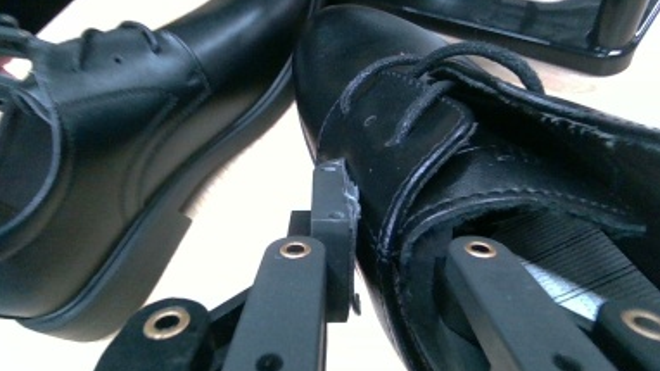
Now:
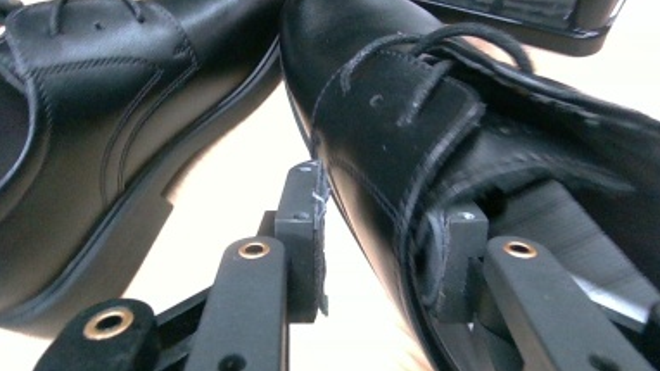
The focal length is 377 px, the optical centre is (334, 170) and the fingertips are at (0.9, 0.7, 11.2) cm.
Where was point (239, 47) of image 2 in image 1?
[252, 70]
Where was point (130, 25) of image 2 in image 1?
[147, 56]
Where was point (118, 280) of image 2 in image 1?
[140, 290]
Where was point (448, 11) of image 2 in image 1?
[470, 30]
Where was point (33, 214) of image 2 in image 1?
[60, 233]
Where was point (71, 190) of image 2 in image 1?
[94, 210]
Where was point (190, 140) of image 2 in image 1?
[207, 159]
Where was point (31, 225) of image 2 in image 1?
[59, 242]
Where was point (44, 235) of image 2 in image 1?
[70, 251]
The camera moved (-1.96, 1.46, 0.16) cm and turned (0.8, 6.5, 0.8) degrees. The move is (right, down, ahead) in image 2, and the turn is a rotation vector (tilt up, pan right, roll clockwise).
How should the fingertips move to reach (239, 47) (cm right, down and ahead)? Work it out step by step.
In image 1: (252, 70)
Lens distortion: small
Corrected for the turn = (252, 70) rotated by (-0.8, -6.5, -0.8) degrees = (205, 74)
Parallax in x = 205 - 239 = -34 px
Pixels from centre = 205 - 334 = -129 px
Depth = (focal length · move right - pixels from centre · move ahead) / parallax = (377 · (-1.96) - (-129) · 0.16) / (-34) = (-738.92 - (-20.64)) / (-34) = -718.28 / (-34) = 21.1 cm
Right of the camera = (x - centre x) · depth / focal length = (239 - 334) · 21.1 / 377 = -5.3 cm
Down from the camera = (y - centre y) · depth / focal length = (47 - 170) · 21.1 / 377 = -6.9 cm
From the fingertips = (right, down, depth) - fingertips = (-5.3, -6.9, 21.1) - (0.9, 0.7, 11.2) = (-6.2, -7.6, 9.9) cm
Is that point where the fingertips would close? no
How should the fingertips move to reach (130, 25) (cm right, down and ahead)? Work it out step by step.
In image 1: (147, 56)
Lens distortion: small
Corrected for the turn = (147, 56) rotated by (-0.8, -6.5, -0.8) degrees = (90, 57)
Parallax in x = 90 - 130 = -40 px
Pixels from centre = 90 - 334 = -244 px
Depth = (focal length · move right - pixels from centre · move ahead) / parallax = (377 · (-1.96) - (-244) · 0.16) / (-40) = (-738.92 - (-39.04)) / (-40) = -699.88 / (-40) = 17.5 cm
Right of the camera = (x - centre x) · depth / focal length = (130 - 334) · 17.5 / 377 = -9.5 cm
Down from the camera = (y - centre y) · depth / focal length = (25 - 170) · 17.5 / 377 = -6.7 cm
From the fingertips = (right, down, depth) - fingertips = (-9.5, -6.7, 17.5) - (0.9, 0.7, 11.2) = (-10.4, -7.4, 6.3) cm
Is that point where the fingertips would close? no
